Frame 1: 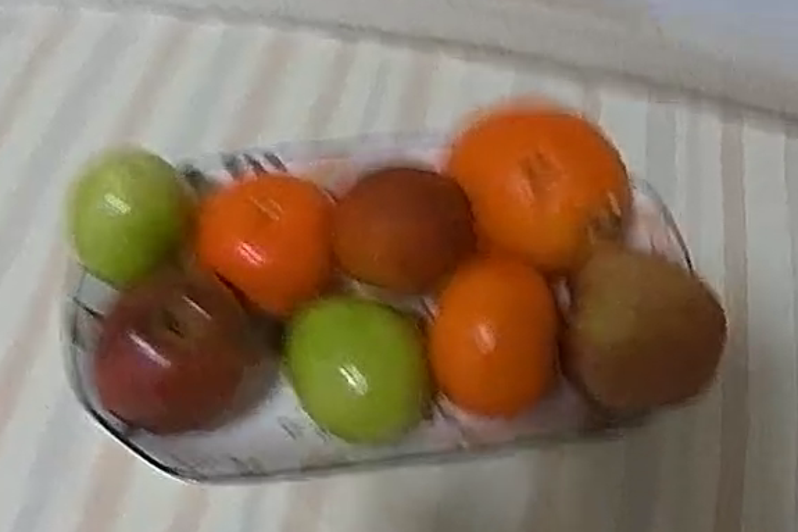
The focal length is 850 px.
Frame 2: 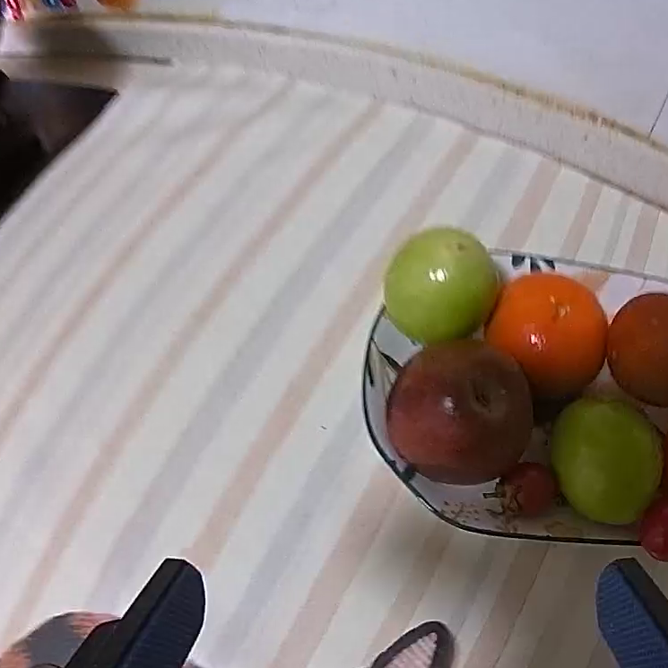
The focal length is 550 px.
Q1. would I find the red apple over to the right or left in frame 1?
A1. left

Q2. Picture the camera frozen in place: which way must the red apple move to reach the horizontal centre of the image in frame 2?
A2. left

